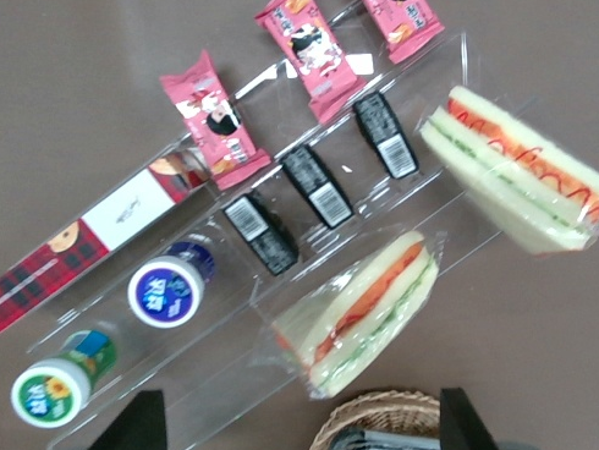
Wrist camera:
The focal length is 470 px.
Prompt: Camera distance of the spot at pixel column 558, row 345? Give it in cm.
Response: About 54.9 cm.

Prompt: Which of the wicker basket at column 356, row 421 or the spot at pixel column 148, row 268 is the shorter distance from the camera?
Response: Pretty sure it's the spot at pixel column 148, row 268.

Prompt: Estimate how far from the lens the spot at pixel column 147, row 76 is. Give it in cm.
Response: It's about 51.8 cm away.

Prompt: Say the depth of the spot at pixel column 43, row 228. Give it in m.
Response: Around 0.551 m.

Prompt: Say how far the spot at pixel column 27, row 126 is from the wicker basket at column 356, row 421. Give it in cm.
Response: The distance is about 49.6 cm.

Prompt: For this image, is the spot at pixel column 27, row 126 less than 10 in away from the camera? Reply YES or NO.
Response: NO.

